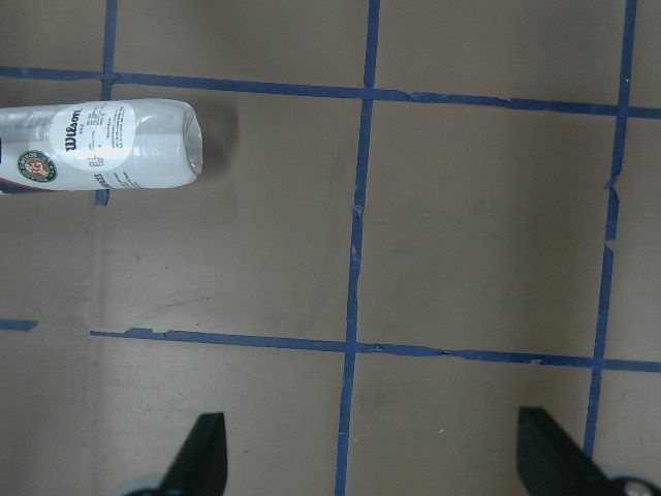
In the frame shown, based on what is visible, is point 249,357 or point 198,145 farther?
point 249,357

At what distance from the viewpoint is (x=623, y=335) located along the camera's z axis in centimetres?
45.4

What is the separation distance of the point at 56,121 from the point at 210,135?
0.408ft

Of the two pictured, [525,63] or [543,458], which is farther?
[525,63]

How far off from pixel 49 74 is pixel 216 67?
0.156 meters

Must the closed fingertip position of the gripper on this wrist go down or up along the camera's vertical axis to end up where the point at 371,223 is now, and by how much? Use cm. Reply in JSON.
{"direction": "up", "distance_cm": 8.0}

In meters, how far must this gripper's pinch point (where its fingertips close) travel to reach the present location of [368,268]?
0.295

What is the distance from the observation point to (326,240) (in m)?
0.450

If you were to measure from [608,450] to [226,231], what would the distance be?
424mm

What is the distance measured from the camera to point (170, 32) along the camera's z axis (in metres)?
0.438

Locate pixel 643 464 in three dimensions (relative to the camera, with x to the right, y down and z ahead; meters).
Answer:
(0.299, 0.214, 0.461)

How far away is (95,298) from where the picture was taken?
1.490 ft

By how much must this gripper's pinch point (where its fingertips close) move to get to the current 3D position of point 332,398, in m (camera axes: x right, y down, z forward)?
(-0.015, 0.088, 0.300)

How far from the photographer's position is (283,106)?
442mm

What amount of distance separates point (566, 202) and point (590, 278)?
76 millimetres

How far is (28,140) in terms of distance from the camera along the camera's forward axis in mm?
375

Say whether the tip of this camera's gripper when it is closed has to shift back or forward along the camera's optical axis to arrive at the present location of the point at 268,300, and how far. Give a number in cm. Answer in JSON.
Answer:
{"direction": "forward", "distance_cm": 29.4}

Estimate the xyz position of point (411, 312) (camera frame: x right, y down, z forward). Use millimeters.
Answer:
(71, 65, 454)

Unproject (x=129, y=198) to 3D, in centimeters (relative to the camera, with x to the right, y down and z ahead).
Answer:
(-19.4, -4.3, 44.8)

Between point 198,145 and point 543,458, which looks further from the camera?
point 198,145

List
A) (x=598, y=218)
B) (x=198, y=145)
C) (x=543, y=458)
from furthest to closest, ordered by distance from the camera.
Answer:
(x=598, y=218)
(x=198, y=145)
(x=543, y=458)

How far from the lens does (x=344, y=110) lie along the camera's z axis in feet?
1.450

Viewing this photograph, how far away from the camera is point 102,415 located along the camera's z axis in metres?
0.461

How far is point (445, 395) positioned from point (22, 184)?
421mm

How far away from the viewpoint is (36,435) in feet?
1.518

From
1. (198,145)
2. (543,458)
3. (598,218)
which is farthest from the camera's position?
(598,218)

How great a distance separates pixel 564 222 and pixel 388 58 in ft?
0.735
